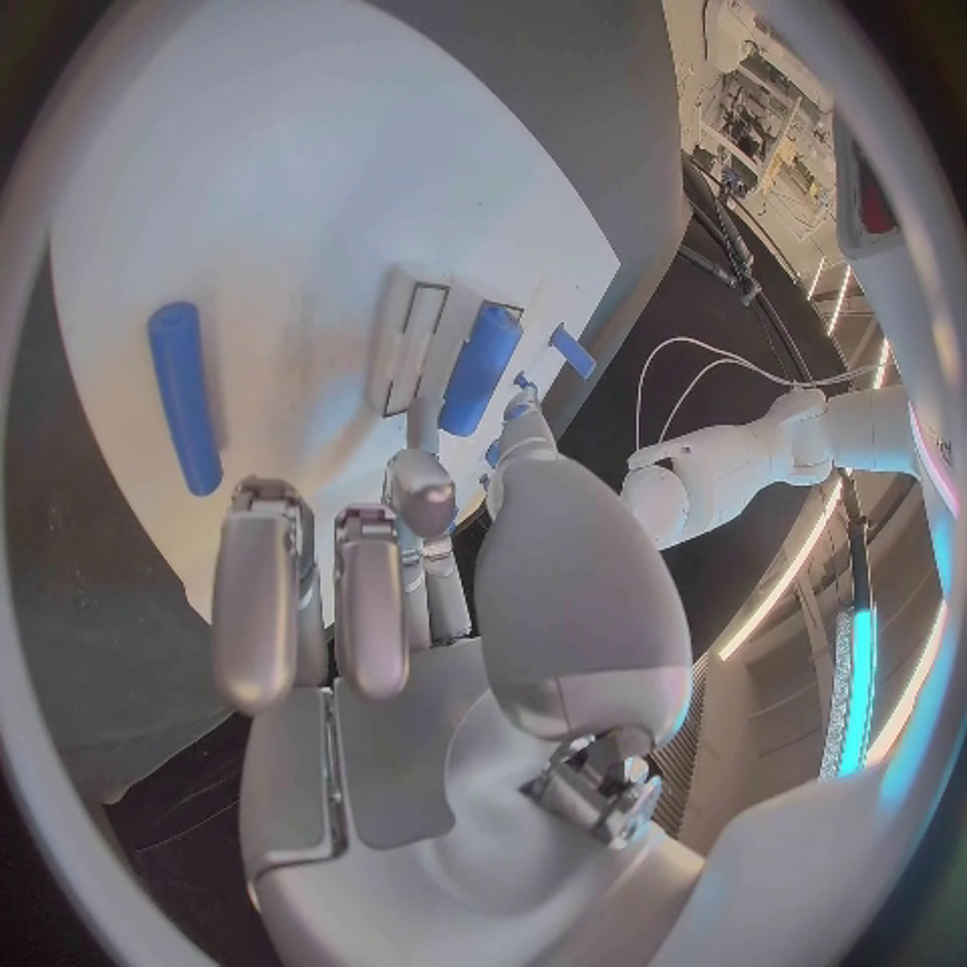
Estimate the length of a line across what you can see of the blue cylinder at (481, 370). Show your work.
Physical size ≈ 2.2 cm
Edges: (458, 360), (498, 379)
Size in pixels = √((498 - 458)² + (379 - 360)²) = 44 px
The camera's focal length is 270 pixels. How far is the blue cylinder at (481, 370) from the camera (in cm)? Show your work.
Distance from the camera = focal length · physical size / size in pixels = 270 · 2.2 / 44 = 13.5 cm
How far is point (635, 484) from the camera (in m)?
0.302
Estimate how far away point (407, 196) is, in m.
0.072
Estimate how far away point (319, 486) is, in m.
0.134
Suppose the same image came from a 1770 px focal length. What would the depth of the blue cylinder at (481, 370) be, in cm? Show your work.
Distance from the camera = focal length · physical size / size in pixels = 1770 · 2.2 / 44 = 88.5 cm
